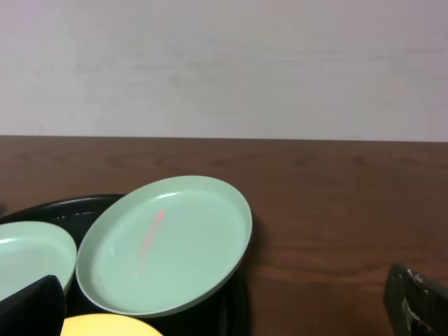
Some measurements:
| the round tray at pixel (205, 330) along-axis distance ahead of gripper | 0.121 meters |
